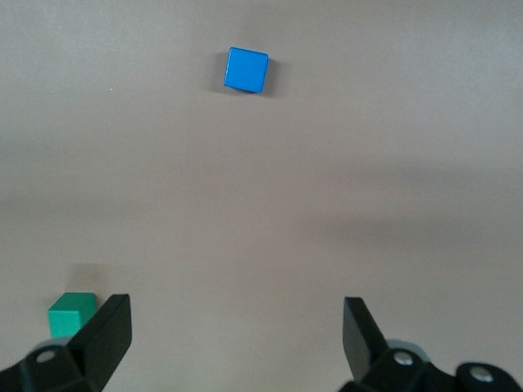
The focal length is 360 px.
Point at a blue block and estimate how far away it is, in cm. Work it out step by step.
Pixel: (246, 70)
Edges: (224, 66), (266, 74)
Size in the image = √((266 − 224)² + (74 − 66)²) = 43 px
Physical size ≈ 5.3 cm
Depth = focal length × physical size / size in the image = 360 × 5.3 / 43 = 44.4 cm
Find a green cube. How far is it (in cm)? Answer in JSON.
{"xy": [71, 314], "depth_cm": 54.1}
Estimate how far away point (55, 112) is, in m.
0.516
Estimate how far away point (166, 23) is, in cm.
48.8
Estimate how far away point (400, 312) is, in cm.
60.0
